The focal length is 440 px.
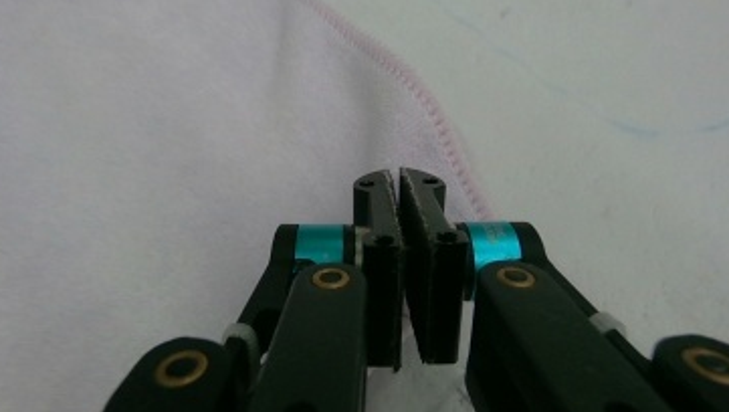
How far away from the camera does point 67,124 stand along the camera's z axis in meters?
0.146

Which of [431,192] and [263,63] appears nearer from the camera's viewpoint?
[431,192]

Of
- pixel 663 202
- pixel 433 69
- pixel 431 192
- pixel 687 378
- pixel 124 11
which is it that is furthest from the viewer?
pixel 124 11

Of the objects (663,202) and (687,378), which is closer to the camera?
(687,378)

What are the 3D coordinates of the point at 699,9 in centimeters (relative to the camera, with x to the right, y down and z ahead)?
(10.8, -6.4, 14.2)

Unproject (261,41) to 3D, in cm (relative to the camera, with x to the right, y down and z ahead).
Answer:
(-3.6, -5.8, 15.2)

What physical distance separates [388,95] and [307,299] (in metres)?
0.088

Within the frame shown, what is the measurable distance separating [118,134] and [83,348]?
68 millimetres

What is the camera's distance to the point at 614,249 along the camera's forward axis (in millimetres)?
114

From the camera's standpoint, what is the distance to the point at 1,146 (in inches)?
5.72

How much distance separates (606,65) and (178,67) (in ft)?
0.463

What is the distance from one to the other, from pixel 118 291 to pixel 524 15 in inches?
6.02

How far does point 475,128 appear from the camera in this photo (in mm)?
131

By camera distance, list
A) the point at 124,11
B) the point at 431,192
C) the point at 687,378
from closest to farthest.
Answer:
the point at 687,378, the point at 431,192, the point at 124,11

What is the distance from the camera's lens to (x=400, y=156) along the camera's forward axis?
0.126 meters

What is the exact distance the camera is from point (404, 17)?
0.150m

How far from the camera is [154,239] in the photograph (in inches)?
4.96

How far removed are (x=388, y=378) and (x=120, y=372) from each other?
0.073 metres

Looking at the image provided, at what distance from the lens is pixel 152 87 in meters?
0.148

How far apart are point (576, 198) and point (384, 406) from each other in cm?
7.3

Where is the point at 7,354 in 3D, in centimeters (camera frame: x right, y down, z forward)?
(-9.8, 4.1, 11.7)

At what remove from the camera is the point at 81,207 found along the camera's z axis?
133 mm

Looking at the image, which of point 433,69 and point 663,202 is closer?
point 663,202
